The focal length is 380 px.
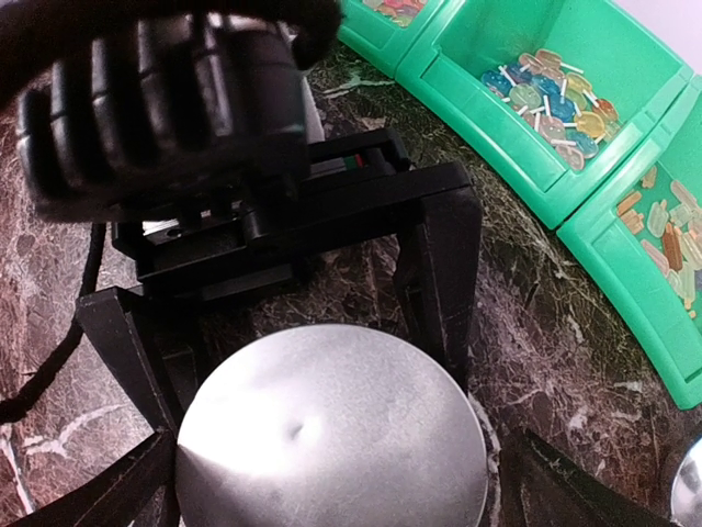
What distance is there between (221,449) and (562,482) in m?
0.081

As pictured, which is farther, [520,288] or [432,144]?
[432,144]

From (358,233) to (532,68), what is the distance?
0.226 meters

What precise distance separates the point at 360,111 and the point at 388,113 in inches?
0.70

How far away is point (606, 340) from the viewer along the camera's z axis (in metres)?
0.166

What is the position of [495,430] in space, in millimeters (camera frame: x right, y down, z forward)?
(70, 75, 150)

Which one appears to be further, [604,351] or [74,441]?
[604,351]

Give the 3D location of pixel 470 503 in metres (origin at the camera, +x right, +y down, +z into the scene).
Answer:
(0.033, 0.060, 0.078)

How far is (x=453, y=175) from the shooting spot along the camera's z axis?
0.106 metres

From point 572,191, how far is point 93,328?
0.197 metres

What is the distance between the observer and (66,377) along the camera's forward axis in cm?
15.0

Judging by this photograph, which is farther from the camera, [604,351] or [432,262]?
[604,351]

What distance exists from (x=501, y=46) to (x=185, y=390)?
0.274 m

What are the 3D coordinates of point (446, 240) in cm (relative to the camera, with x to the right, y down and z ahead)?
(3.0, -0.7, 10.5)

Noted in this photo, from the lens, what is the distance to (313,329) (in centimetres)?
9.6

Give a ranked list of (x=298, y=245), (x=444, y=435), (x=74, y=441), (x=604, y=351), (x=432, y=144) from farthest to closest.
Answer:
(x=432, y=144) > (x=604, y=351) > (x=74, y=441) > (x=298, y=245) > (x=444, y=435)

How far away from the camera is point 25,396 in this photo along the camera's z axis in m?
0.144

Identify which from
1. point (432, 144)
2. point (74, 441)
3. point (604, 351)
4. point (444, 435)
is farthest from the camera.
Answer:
point (432, 144)

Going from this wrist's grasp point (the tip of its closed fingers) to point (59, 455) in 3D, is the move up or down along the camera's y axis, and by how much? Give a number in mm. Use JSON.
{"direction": "down", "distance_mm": 43}

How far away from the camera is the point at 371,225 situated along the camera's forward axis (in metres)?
0.114

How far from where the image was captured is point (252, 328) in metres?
0.166

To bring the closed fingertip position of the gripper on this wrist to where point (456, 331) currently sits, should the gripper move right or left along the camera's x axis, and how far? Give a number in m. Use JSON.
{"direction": "right", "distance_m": 0.034}

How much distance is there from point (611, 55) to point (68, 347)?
1.320 feet

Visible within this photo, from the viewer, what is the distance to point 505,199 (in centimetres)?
19.7

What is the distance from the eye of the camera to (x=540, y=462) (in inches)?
2.87

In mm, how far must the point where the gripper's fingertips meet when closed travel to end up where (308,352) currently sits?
31

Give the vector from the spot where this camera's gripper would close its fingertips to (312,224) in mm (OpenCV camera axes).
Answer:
(-8, -63, 11)
